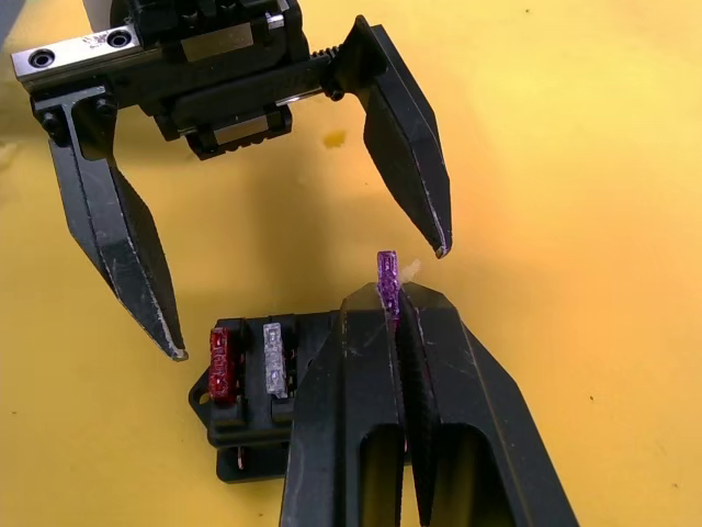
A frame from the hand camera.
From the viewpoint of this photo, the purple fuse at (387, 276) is 98 millimetres away.
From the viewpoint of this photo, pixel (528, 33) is 247 millimetres away.
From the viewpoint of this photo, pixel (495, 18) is 256 millimetres away.
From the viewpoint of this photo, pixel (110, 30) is 110 millimetres away.
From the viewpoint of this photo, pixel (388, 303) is 90 millimetres away.
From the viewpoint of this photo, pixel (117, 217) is 106 millimetres away.
